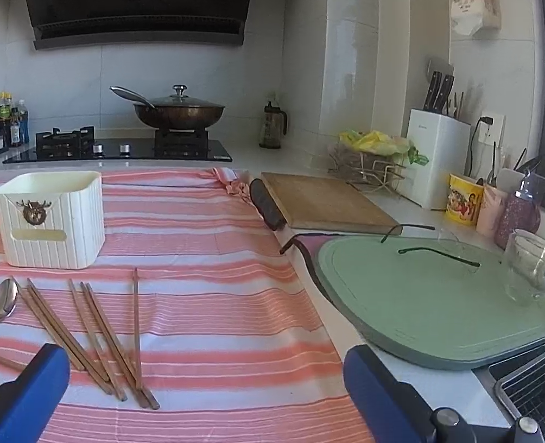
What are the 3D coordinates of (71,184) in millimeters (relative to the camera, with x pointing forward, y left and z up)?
(495, 339, 69)

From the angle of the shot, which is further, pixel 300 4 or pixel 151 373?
pixel 300 4

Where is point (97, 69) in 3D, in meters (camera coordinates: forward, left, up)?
(1.186, 0.711, 0.676)

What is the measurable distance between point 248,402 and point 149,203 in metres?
0.559

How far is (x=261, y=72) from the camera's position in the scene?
136.9 centimetres

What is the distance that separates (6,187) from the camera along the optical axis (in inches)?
15.97

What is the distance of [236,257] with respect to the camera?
529 mm

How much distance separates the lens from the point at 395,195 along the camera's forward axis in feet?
2.921

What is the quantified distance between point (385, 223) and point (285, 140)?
0.815 m

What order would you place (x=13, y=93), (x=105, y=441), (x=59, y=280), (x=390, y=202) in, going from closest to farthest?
(x=105, y=441)
(x=59, y=280)
(x=390, y=202)
(x=13, y=93)

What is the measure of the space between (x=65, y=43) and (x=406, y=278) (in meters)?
1.430

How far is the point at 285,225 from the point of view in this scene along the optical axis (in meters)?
0.569

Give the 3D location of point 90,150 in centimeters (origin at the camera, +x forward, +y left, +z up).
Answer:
(99.5, 60.6, 25.6)

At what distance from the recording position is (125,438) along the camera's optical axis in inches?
8.36

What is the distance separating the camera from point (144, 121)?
3.418 ft

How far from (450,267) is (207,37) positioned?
3.992 ft

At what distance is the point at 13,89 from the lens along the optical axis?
108.0 centimetres

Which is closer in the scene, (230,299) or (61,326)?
(61,326)

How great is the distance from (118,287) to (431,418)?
43.0 cm

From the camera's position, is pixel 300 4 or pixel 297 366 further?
pixel 300 4

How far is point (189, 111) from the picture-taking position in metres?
0.995

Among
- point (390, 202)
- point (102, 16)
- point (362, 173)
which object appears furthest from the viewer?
point (102, 16)

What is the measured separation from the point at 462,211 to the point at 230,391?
71.5 centimetres
